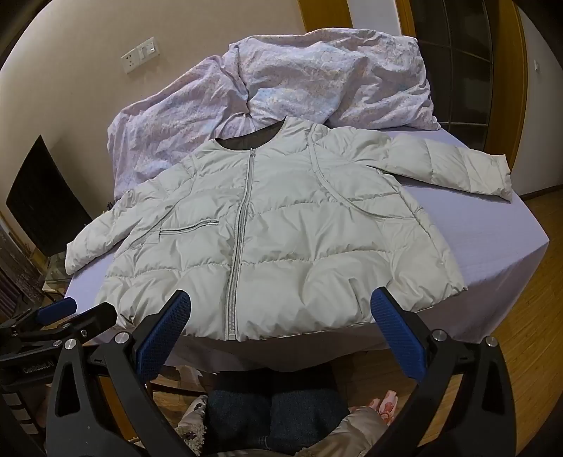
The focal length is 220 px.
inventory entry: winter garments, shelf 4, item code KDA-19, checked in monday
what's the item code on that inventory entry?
KDA-19
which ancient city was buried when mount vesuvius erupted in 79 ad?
pompeii
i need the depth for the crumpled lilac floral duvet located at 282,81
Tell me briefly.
Its depth is about 21.0 inches.
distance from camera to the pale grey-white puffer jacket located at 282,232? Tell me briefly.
11.8 inches or so.
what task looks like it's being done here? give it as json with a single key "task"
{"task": "laying out or folding a jacket on a bed"}
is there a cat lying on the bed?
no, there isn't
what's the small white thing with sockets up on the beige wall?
a power outlet
